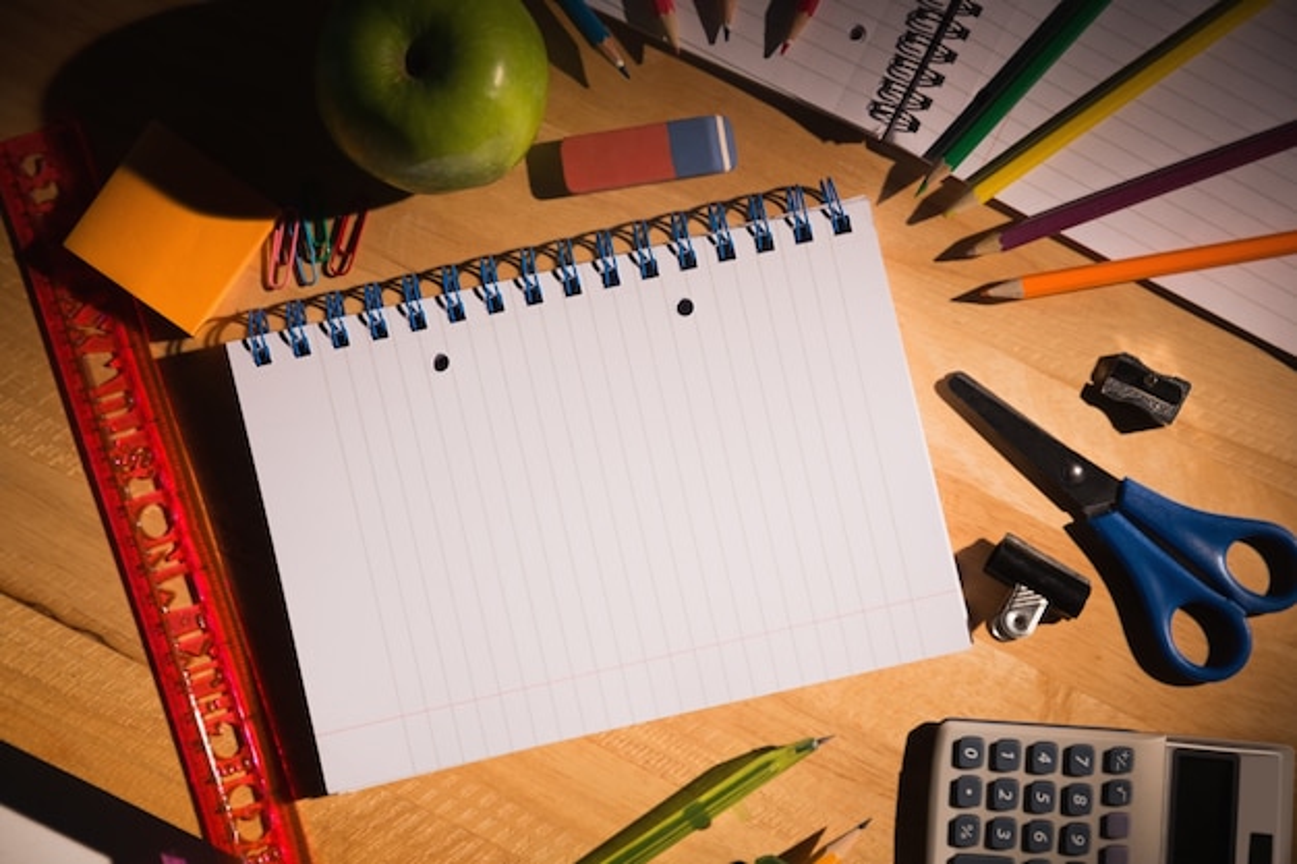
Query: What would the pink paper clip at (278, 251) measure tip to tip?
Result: 0.026 metres
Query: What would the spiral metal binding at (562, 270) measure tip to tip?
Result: 0.194 metres
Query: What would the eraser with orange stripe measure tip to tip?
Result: 0.054 metres
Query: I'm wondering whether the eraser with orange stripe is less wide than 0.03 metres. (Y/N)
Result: Y
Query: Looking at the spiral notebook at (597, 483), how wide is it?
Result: 0.208 metres
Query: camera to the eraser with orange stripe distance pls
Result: 0.449 metres
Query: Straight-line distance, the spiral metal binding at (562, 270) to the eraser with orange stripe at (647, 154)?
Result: 0.045 metres
